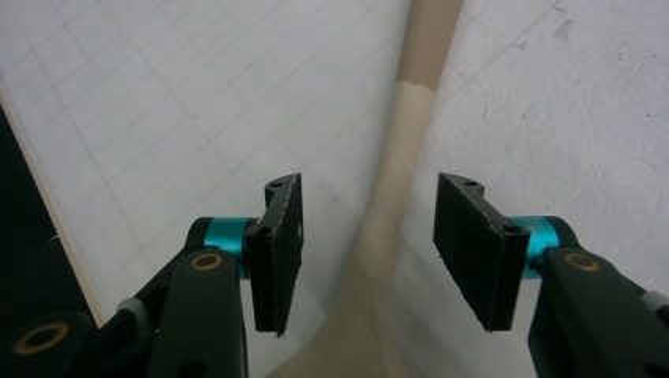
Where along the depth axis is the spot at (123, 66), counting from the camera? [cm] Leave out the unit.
17.9
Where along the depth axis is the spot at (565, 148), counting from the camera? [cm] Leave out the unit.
11.8
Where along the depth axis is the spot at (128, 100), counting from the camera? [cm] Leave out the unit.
17.0
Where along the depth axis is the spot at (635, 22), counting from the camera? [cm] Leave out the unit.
12.9
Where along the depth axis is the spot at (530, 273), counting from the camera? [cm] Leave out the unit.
7.3
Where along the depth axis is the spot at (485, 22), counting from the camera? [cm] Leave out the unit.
14.2
